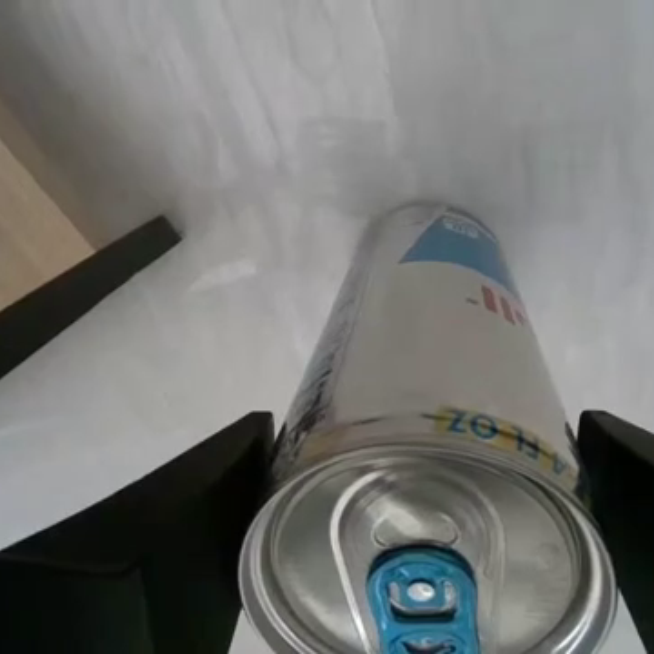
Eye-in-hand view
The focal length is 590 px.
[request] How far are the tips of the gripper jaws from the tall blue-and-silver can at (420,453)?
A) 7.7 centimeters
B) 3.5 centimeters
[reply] B
